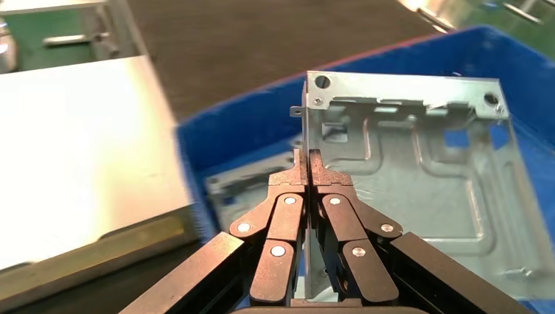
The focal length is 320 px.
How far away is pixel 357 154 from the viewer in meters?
0.181

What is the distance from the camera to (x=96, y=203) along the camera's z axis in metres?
0.646

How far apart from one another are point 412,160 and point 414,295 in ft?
0.347

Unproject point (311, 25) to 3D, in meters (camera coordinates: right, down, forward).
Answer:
(0.076, -0.295, 0.716)

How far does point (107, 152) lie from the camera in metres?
0.730

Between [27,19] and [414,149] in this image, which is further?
[27,19]

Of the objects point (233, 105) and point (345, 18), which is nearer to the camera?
point (233, 105)

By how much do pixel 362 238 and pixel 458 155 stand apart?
120mm

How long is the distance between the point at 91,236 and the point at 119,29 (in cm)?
79.2

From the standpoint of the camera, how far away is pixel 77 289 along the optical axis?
1.625 feet

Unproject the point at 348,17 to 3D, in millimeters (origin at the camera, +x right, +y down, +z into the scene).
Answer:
(169, -334, 761)

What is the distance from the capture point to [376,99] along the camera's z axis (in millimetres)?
177

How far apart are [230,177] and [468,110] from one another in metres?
0.274

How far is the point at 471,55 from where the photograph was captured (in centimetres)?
52.3

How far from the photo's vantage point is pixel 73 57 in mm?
2103

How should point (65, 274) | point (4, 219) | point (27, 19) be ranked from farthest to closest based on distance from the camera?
point (27, 19)
point (4, 219)
point (65, 274)

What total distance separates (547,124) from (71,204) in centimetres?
83.7

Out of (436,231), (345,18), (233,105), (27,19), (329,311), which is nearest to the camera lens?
(329,311)

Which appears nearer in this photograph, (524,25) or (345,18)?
(345,18)

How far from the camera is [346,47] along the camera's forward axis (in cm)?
66.9

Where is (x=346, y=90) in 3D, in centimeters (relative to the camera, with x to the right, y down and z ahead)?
(3.8, -3.7, 17.6)

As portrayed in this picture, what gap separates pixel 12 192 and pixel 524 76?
3.056 ft

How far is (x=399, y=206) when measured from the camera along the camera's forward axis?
0.170m
